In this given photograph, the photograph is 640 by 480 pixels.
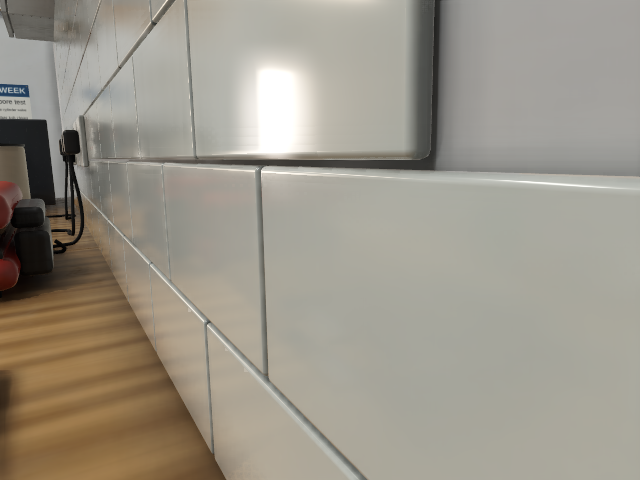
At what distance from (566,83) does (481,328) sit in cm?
3.8

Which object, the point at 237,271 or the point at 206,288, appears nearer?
the point at 237,271

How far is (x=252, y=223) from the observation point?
0.522 feet

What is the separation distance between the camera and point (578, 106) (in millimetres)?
64

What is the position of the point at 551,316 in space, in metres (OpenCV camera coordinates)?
(0.031, 0.010, 0.064)

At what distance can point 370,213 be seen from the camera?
3.89 inches

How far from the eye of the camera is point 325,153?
0.370 feet

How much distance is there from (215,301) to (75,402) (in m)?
0.162

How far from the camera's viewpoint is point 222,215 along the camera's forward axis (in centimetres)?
18.7

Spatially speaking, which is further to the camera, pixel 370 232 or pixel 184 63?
pixel 184 63

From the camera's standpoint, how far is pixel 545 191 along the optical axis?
6.3 cm

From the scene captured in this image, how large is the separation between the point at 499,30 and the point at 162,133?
229 millimetres

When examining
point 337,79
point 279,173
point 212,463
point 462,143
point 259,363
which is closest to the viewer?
point 462,143

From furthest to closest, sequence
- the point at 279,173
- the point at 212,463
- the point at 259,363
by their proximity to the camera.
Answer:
1. the point at 212,463
2. the point at 259,363
3. the point at 279,173

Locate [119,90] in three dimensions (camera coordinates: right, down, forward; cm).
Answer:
(-17.0, -12.7, 40.1)

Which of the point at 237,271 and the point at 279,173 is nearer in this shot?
the point at 279,173

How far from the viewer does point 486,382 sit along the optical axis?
0.076 m

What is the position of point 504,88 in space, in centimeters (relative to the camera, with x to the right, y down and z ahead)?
(2.9, -2.4, 7.4)

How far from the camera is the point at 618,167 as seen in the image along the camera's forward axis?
0.198ft

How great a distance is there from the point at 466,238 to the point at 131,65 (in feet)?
1.078

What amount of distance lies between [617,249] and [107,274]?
2.157ft

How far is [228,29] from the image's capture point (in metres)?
0.161

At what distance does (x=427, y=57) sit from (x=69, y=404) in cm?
30.9
